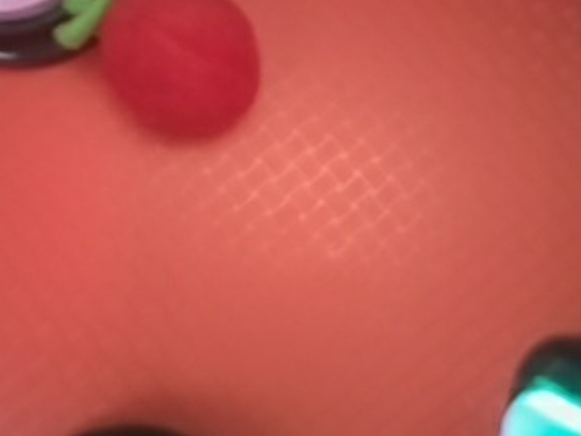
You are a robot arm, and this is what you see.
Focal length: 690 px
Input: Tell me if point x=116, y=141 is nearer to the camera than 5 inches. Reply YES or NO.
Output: NO.
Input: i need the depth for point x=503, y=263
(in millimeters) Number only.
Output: 246
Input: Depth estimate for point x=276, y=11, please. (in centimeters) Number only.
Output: 24.4
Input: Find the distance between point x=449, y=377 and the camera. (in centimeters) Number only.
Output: 24.2
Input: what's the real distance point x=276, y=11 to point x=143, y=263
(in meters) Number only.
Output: 0.102
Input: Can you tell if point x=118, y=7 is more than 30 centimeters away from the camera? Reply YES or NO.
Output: NO.
